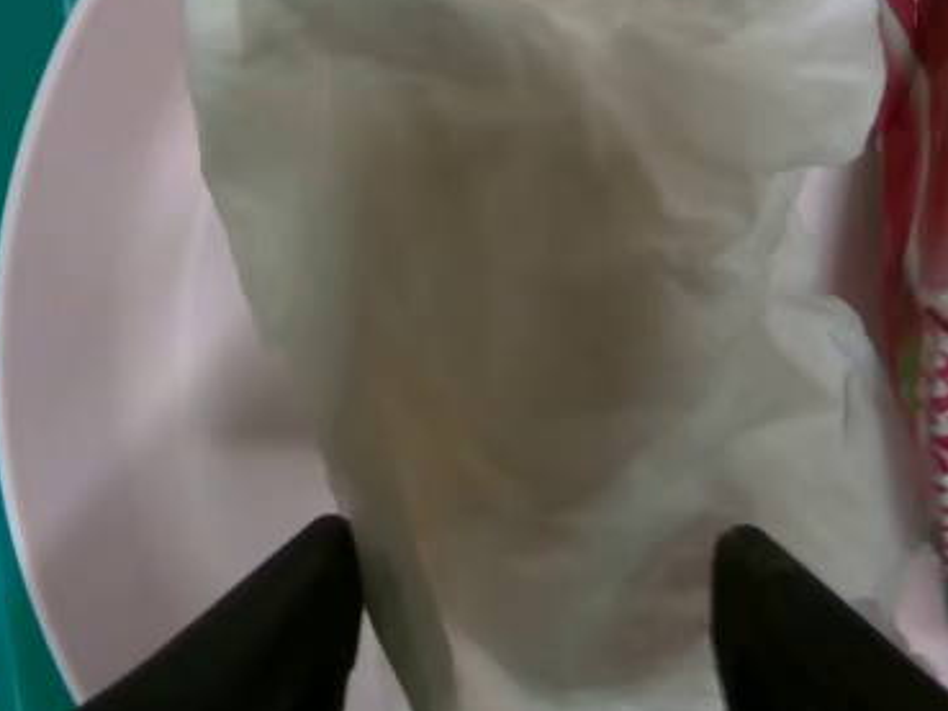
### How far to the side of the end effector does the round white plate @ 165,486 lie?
50 mm to the left, approximately.

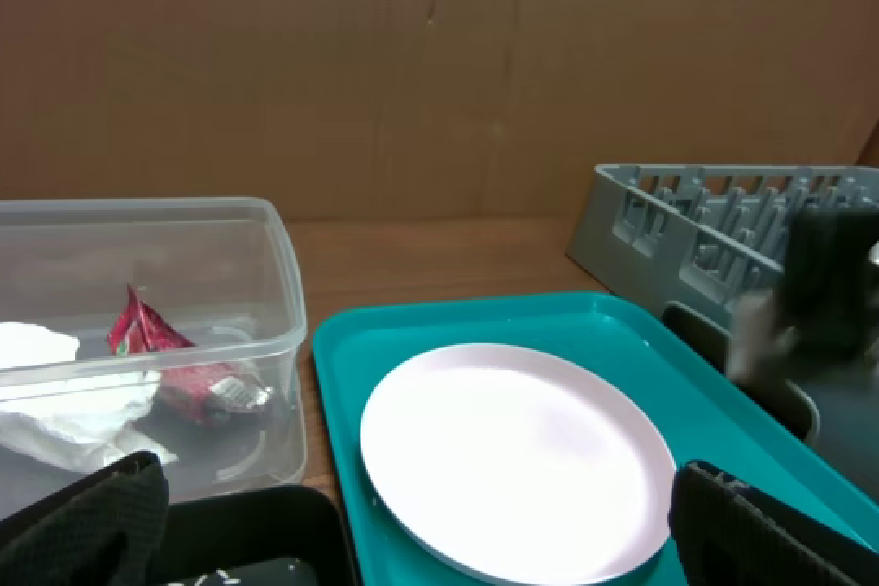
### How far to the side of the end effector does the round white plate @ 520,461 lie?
60 mm to the right, approximately.

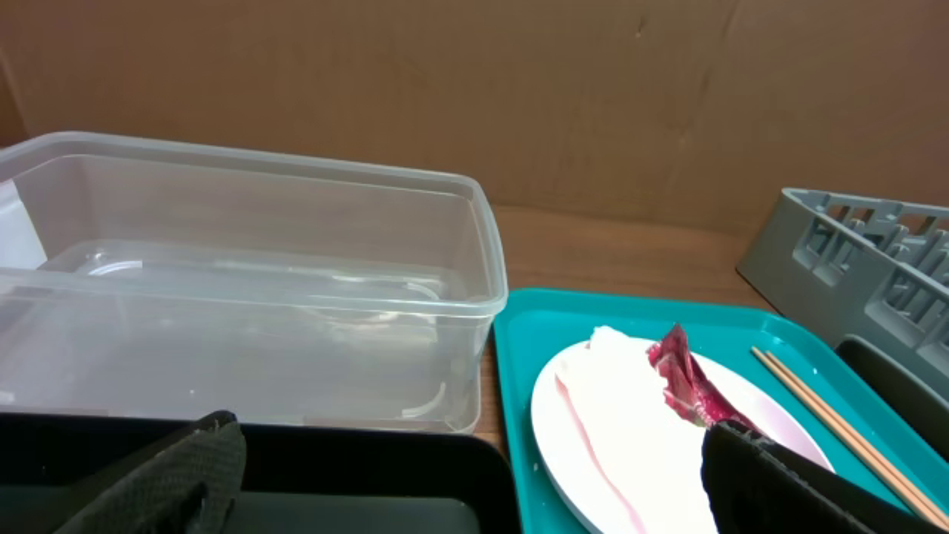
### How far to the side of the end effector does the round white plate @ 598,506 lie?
67 mm to the right, approximately.

